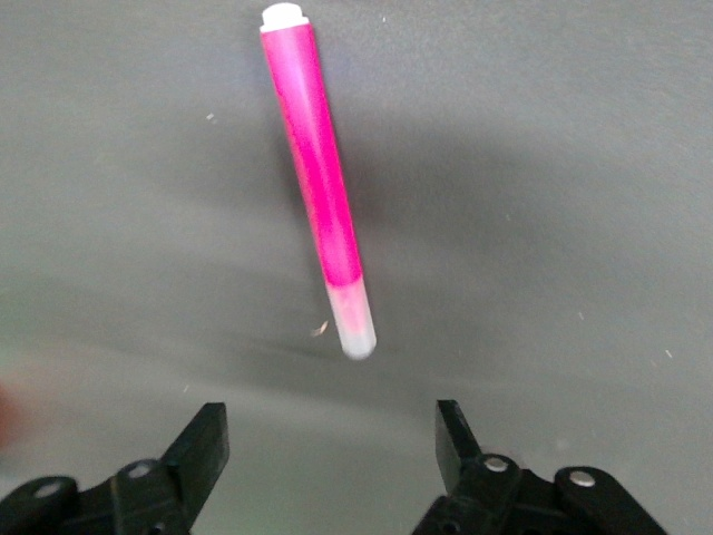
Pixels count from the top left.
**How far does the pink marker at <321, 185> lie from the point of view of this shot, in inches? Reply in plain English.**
The range from the camera to the pink marker at <321, 185> is 6 in.

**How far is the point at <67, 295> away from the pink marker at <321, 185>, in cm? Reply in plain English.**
A string stretched from the point at <67, 295> to the pink marker at <321, 185> would measure 13 cm.

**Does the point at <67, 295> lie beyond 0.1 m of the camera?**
yes

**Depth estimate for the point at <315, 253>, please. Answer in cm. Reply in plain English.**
The point at <315, 253> sits 18 cm from the camera.

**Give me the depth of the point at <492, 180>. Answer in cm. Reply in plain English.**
Measured from the camera, the point at <492, 180> is 16 cm away.

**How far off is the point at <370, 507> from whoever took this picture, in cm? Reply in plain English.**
From the lens, the point at <370, 507> is about 26 cm away.

